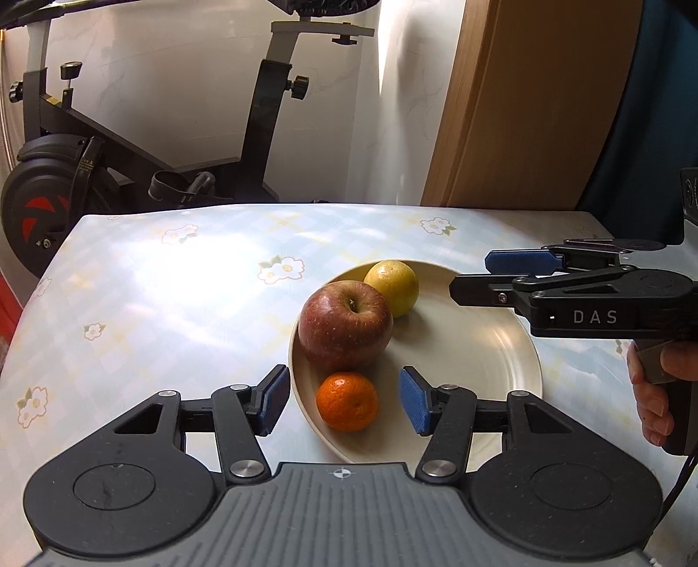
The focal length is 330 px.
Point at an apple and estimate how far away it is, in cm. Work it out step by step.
Location: (345, 322)
Edges: (299, 342), (389, 308)
Size in pixels = √((389 - 299)² + (342 - 308)²) = 96 px
True size ≈ 6.3 cm
Depth = focal length · true size / size in pixels = 330 · 6.3 / 96 = 21.7 cm
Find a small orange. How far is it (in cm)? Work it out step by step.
Location: (347, 400)
Edges: (316, 401), (378, 401)
Size in pixels = 378 - 316 = 62 px
True size ≈ 3.8 cm
Depth = focal length · true size / size in pixels = 330 · 3.8 / 62 = 20.2 cm
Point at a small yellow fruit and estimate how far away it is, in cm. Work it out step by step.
Location: (393, 278)
Edges: (377, 263), (413, 305)
Size in pixels = √((413 - 377)² + (305 - 263)²) = 55 px
True size ≈ 4.5 cm
Depth = focal length · true size / size in pixels = 330 · 4.5 / 55 = 27.0 cm
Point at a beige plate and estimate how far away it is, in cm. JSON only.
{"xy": [480, 349], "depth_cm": 25.8}
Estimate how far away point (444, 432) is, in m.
0.075
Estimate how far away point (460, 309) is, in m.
0.283
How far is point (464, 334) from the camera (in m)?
0.267
